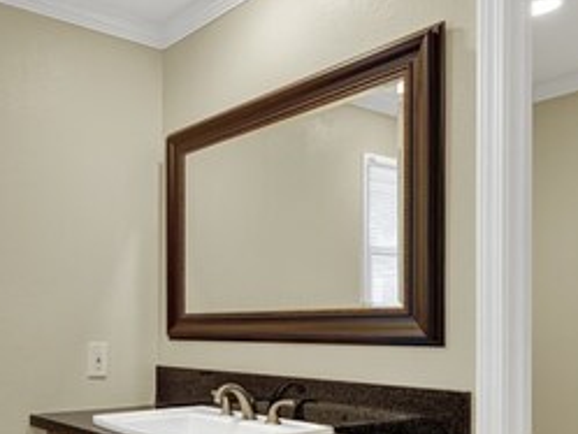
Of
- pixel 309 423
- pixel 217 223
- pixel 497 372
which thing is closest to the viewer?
pixel 497 372

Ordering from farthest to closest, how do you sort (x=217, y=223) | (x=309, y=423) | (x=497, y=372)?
1. (x=217, y=223)
2. (x=309, y=423)
3. (x=497, y=372)

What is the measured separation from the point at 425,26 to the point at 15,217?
1343mm

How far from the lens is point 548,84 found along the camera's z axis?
3738mm

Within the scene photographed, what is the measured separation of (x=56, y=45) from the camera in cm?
248

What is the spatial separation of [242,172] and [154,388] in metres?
0.89

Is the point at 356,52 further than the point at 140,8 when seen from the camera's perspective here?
No

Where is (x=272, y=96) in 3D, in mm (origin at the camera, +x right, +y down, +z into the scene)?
(-68, -366, 2335)

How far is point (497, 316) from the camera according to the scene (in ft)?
5.67

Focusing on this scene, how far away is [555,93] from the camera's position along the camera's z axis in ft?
12.3

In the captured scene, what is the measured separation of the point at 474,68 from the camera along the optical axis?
6.13ft

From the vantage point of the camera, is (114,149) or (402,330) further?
(114,149)

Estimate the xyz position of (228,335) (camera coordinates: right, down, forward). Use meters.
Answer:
(-0.21, 0.40, 2.39)

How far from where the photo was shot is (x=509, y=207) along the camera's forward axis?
1764 millimetres

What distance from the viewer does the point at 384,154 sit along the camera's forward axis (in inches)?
80.3

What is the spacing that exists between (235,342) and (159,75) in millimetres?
1111

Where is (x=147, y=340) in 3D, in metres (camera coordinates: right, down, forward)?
(-0.54, 0.47, 2.64)

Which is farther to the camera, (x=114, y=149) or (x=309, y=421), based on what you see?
(x=114, y=149)

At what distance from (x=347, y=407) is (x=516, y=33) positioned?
1.00 m

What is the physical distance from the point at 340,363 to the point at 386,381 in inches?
6.8

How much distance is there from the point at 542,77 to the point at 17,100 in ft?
7.98

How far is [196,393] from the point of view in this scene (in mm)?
2466

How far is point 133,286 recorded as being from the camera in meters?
2.60
